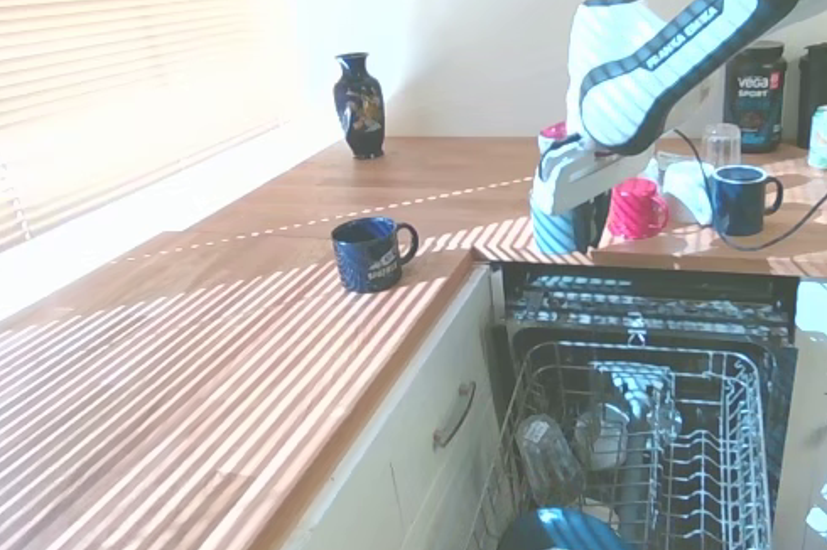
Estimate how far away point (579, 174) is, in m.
0.844
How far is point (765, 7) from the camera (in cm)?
56.2
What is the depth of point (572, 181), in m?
0.838
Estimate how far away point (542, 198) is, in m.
0.830
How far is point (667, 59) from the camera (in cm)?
62.3
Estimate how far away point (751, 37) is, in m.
0.580
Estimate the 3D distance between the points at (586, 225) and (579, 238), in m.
0.037
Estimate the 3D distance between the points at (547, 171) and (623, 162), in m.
0.135
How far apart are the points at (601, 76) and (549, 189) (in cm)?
18.5
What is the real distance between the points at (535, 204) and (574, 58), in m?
0.185
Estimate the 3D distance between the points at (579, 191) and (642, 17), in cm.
22.7
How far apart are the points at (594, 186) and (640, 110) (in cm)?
22.8
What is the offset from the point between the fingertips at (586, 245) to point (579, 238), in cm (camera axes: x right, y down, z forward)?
-1.1, -1.0, -1.4
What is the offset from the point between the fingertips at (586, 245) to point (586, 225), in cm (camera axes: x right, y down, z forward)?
-0.5, -2.9, -4.5
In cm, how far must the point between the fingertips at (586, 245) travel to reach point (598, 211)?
6.3
